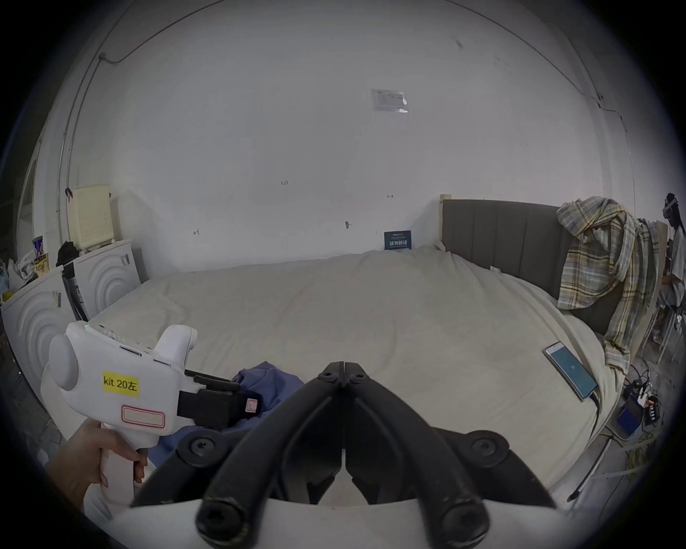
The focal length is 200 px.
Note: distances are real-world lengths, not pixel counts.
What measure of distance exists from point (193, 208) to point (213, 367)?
114.9cm

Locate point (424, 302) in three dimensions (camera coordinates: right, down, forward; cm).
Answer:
(23.4, 8.0, 55.1)

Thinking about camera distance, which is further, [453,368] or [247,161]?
[247,161]

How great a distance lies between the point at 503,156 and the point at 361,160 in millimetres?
1141

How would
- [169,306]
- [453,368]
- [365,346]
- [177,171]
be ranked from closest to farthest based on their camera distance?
[453,368] → [365,346] → [169,306] → [177,171]

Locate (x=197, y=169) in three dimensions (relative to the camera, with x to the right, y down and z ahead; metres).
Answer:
(-0.916, -0.661, 0.958)

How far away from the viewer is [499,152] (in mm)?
1041

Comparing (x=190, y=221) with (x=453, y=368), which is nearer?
(x=453, y=368)

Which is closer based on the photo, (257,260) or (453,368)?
(453,368)

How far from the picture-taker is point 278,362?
381 millimetres

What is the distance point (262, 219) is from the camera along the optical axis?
1.105m

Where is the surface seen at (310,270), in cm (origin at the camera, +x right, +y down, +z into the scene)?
(-15.1, -2.2, 93.9)

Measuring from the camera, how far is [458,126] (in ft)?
3.222

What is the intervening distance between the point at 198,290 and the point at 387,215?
1080 mm

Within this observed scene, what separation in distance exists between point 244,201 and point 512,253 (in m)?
1.344

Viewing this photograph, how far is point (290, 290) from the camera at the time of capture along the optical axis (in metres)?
0.719

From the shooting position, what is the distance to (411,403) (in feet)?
0.884

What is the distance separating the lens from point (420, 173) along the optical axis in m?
1.086

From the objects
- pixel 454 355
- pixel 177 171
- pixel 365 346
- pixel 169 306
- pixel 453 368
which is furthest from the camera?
pixel 177 171

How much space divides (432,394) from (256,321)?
46.3cm

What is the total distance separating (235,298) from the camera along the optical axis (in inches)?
26.62

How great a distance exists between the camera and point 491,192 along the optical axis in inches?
44.78

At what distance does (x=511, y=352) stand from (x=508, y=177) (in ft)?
4.978
